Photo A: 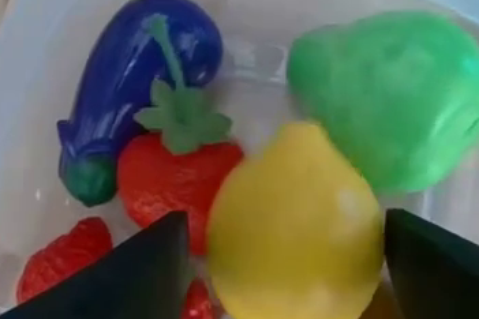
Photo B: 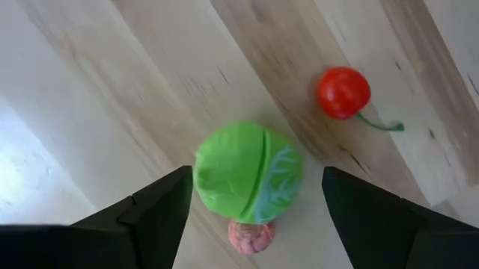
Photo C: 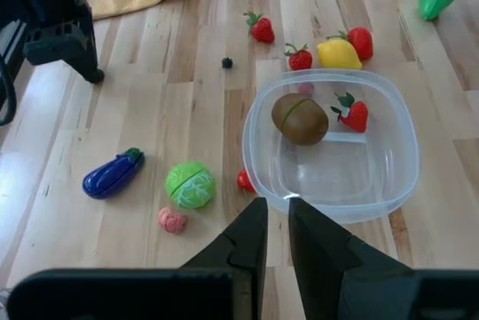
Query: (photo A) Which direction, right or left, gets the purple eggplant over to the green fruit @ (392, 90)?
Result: right
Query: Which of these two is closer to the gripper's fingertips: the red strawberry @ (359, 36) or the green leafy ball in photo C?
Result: green leafy ball
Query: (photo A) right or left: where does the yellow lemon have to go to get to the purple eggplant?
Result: left
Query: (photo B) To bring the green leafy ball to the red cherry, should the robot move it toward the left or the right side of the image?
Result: right
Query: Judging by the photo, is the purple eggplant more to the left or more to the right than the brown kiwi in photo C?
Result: left
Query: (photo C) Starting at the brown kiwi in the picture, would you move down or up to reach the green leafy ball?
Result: down
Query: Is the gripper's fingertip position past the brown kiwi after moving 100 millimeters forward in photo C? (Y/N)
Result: N
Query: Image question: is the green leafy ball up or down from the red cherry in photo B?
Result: down
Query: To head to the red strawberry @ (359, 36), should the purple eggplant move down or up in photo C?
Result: up
